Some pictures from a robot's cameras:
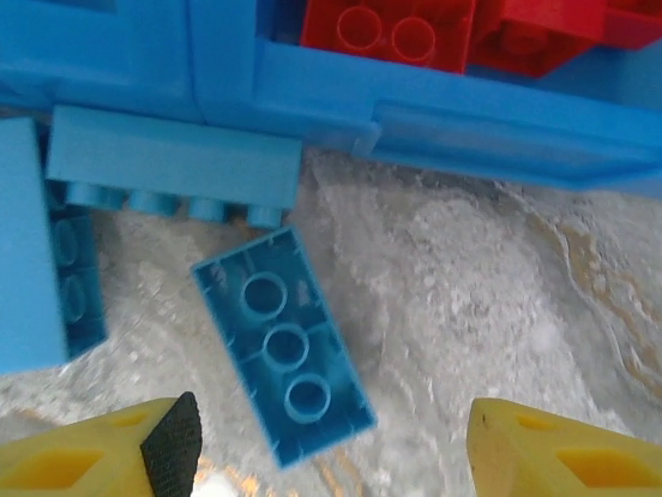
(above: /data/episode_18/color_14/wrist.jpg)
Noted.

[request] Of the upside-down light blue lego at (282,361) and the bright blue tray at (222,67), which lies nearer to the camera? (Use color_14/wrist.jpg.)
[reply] The bright blue tray
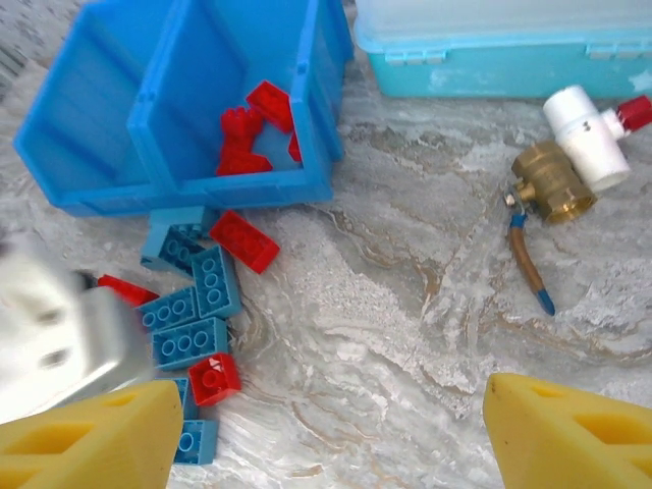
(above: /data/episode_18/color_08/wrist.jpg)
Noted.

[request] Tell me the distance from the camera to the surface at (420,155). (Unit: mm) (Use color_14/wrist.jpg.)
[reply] Roughly 134 millimeters
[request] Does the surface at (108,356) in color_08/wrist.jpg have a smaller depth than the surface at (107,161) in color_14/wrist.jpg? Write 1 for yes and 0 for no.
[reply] 0
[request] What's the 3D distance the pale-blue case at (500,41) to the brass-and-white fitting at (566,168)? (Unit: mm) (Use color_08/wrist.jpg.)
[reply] Roughly 111 millimeters
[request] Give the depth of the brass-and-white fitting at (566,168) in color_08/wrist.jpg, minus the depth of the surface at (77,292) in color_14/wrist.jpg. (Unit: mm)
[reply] 158 millimeters
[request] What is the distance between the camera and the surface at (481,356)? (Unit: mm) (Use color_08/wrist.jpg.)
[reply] Roughly 286 millimeters
